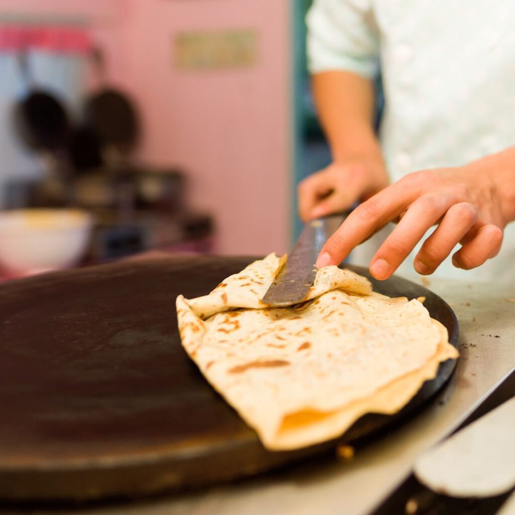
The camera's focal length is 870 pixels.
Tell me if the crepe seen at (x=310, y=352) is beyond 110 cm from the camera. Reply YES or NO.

NO.

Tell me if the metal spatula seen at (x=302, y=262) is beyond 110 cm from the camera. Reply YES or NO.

NO.

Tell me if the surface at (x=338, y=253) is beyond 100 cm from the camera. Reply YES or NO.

NO.

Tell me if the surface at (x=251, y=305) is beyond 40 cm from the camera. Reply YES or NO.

YES.

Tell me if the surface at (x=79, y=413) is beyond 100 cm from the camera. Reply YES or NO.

NO.

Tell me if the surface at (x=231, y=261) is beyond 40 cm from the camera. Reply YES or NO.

YES.

